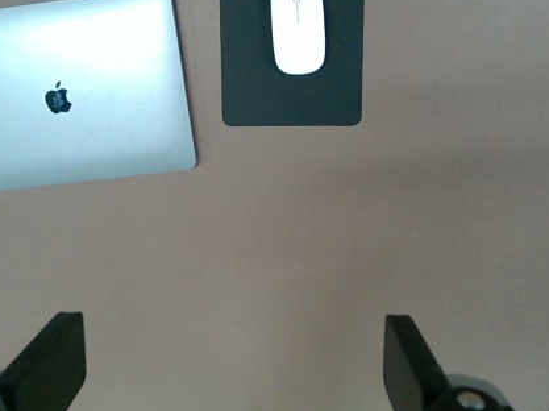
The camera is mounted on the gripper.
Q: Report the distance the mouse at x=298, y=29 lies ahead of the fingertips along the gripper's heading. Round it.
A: About 42cm, forward only.
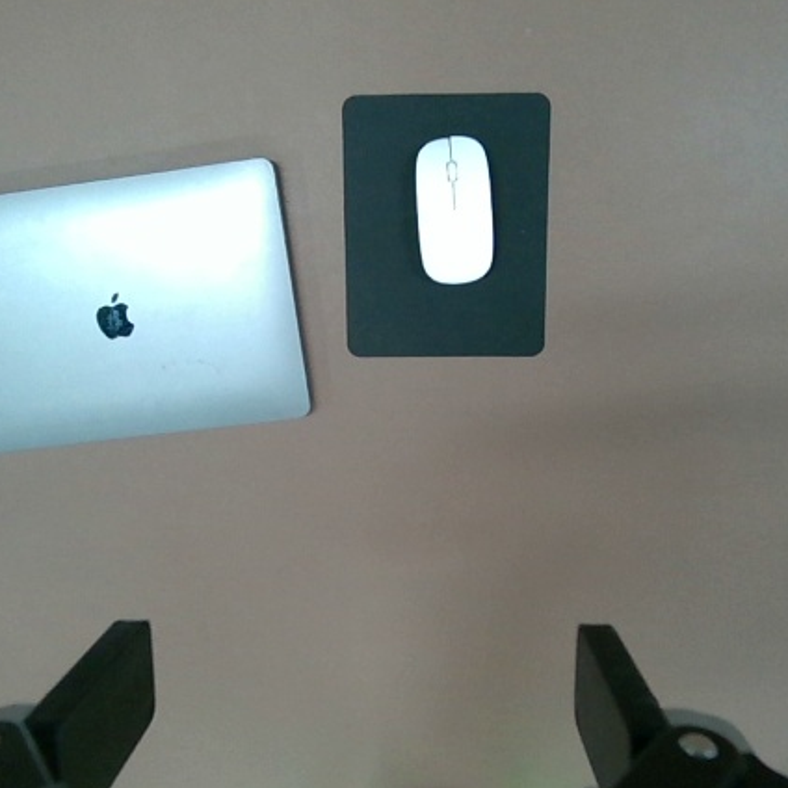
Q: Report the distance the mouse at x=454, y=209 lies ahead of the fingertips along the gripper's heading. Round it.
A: About 41cm, forward only.
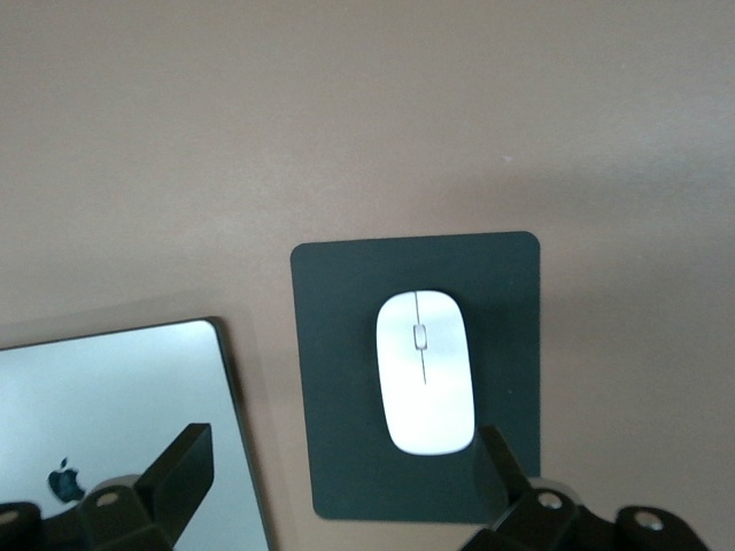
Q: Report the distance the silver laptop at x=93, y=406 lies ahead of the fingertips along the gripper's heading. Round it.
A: About 16cm, forward only.
